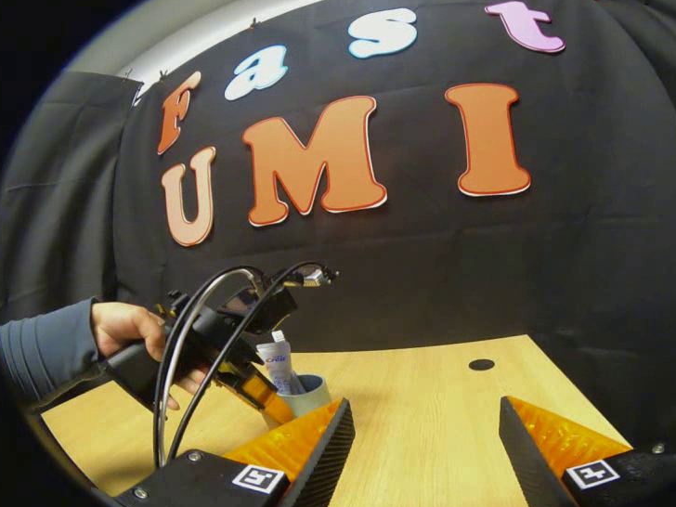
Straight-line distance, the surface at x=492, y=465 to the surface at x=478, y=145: 641 mm.
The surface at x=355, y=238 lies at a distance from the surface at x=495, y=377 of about 443 mm.
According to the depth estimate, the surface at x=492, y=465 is 215 mm from the camera.
